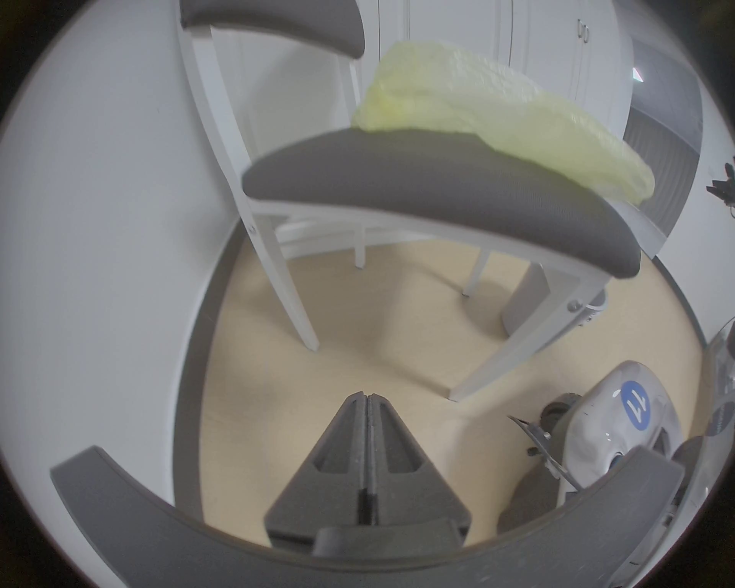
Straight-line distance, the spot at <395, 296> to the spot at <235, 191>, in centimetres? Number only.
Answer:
50.5
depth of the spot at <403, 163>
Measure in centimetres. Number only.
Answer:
11.8
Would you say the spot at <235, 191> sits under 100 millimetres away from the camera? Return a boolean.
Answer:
false
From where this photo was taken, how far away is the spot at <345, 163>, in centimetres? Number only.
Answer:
13.0
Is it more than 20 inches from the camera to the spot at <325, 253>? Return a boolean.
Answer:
true
